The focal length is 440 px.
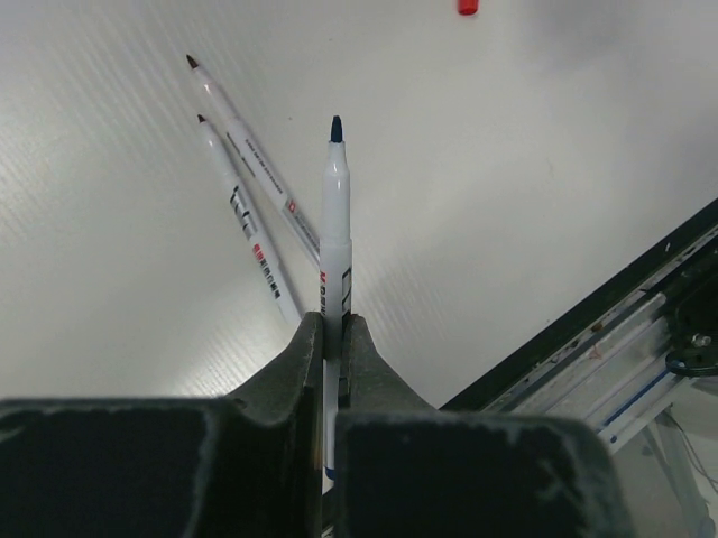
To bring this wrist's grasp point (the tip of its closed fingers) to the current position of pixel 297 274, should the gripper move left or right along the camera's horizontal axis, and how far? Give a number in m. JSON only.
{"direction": "left", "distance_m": 0.033}

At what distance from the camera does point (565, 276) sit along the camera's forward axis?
0.974ft

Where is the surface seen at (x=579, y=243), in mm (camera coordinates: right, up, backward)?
(151, 19, -297)

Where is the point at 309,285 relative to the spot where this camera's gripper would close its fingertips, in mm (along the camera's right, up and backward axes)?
(-27, 12, -87)

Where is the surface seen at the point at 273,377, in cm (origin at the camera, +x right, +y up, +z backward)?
(-1.8, -2.2, -9.1)

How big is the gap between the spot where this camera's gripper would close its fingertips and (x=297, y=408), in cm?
7.9

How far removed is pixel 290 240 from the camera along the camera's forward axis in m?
0.23

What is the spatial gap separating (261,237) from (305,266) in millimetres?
29

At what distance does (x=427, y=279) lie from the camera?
0.26 m

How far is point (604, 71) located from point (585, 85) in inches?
0.74

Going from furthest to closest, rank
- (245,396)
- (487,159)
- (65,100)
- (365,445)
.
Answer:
(487,159), (65,100), (245,396), (365,445)

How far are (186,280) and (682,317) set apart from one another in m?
0.35

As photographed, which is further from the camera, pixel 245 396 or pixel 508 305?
pixel 508 305

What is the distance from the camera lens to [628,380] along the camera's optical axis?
0.33 m

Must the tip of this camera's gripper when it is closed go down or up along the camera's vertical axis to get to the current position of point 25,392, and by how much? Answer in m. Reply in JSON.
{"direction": "down", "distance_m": 0.036}

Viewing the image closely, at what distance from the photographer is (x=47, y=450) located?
0.105ft

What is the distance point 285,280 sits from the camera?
226 mm

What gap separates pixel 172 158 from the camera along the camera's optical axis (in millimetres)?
206

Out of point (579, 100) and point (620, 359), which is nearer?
point (579, 100)

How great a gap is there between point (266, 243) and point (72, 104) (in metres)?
0.10

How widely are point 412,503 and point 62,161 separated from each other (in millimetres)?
220

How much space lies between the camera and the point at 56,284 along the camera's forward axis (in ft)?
0.65

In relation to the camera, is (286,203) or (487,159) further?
(487,159)

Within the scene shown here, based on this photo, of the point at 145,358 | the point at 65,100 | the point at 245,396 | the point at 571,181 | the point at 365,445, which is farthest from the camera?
the point at 571,181

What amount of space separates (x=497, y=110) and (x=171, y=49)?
0.18m

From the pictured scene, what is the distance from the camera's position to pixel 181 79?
204 millimetres

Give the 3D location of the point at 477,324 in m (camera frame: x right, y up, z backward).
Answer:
(0.076, -0.033, -0.277)
